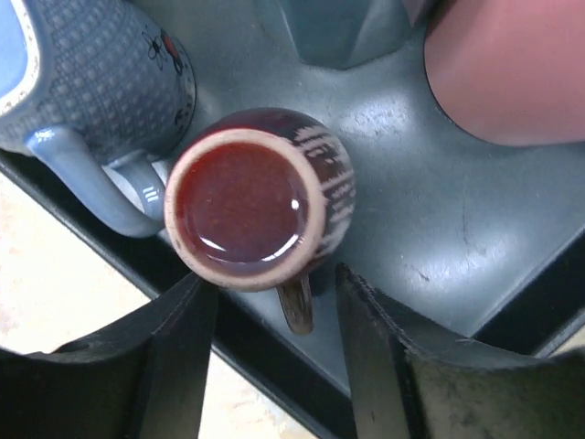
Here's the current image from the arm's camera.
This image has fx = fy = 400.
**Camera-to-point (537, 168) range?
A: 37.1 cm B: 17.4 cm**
B

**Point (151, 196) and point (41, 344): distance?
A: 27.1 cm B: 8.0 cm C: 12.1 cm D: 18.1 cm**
C

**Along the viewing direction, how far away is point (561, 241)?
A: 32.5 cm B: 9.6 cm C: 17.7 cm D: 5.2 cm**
C

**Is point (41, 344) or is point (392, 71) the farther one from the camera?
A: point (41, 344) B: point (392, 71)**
A

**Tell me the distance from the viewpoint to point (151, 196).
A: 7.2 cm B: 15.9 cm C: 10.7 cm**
B

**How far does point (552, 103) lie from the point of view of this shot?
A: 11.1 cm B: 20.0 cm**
A

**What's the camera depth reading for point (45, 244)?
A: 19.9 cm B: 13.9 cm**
A

